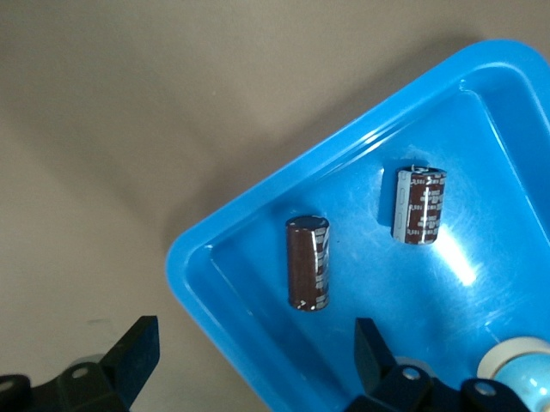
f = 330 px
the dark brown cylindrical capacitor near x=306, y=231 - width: 2.6 centimeters.
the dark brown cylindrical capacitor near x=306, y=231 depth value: 21.2 centimeters.
